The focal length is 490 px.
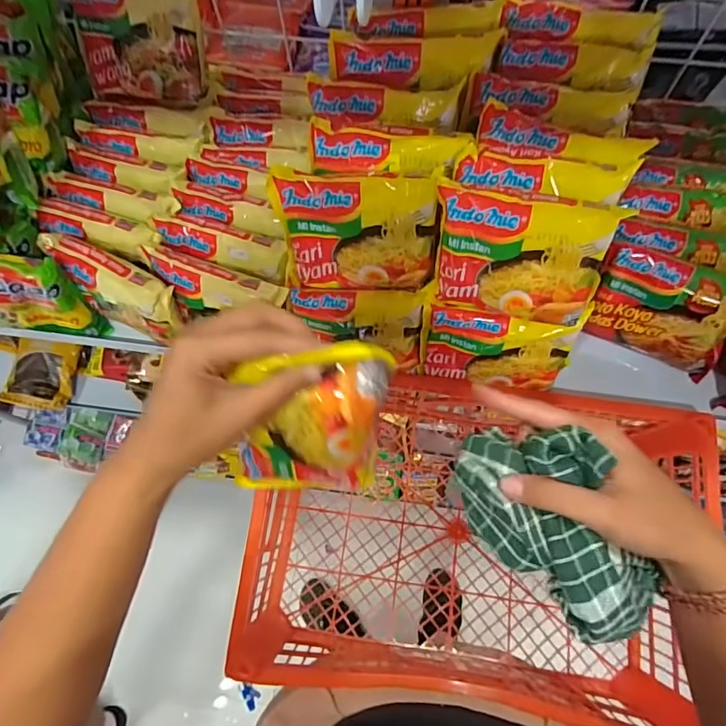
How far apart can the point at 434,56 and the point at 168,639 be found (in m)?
1.37

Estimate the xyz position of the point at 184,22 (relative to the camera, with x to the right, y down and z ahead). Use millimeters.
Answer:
(-162, -310, 447)

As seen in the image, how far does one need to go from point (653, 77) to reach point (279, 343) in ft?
1.77

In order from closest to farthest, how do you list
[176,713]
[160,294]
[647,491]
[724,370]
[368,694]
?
1. [647,491]
2. [368,694]
3. [160,294]
4. [724,370]
5. [176,713]

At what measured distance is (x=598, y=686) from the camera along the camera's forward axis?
0.50 m

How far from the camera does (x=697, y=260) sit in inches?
17.22

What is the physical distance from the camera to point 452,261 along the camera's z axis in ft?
1.25

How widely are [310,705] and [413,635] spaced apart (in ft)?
0.57

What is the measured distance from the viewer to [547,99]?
393 millimetres

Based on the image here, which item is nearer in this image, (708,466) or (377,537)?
(708,466)

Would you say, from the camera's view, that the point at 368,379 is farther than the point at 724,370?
No

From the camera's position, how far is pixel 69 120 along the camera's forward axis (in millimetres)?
489

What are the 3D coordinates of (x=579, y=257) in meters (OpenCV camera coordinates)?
(0.155, -0.076, 0.352)

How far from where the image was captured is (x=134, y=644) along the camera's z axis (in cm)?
119.4

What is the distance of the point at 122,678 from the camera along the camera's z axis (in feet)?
3.82

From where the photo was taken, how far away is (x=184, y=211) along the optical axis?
466 millimetres

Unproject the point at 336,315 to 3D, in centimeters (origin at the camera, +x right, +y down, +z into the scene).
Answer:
(-2.3, -4.2, 43.5)

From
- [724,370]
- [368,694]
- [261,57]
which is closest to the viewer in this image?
[368,694]

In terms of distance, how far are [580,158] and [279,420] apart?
0.944 ft

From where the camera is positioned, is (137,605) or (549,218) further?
(137,605)

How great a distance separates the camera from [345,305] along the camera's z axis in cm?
43.0

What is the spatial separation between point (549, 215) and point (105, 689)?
137.6cm

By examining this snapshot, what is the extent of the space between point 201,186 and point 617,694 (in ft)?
2.16
